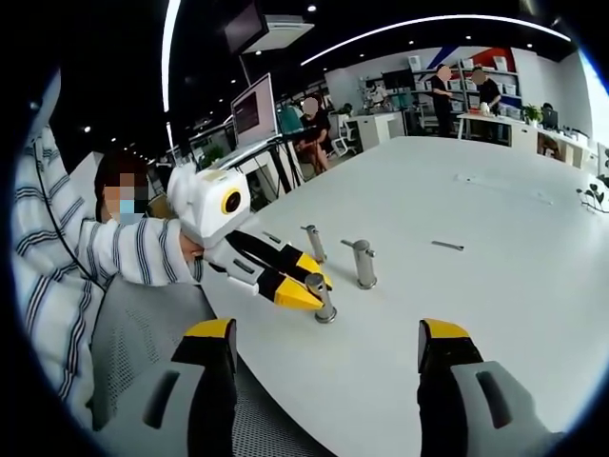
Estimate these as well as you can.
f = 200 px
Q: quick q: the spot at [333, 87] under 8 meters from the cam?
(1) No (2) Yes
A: 2
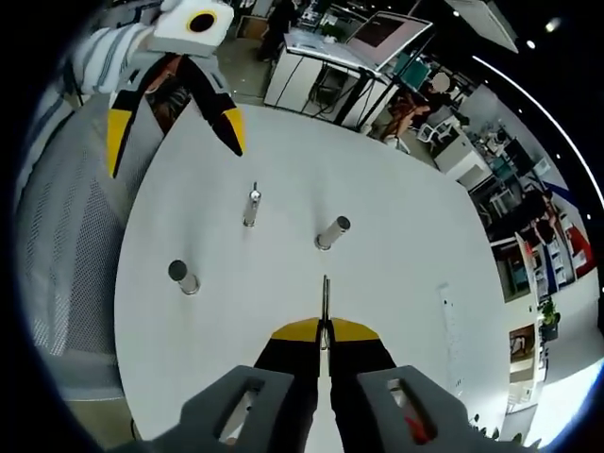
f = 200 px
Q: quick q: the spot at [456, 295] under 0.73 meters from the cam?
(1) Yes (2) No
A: 1
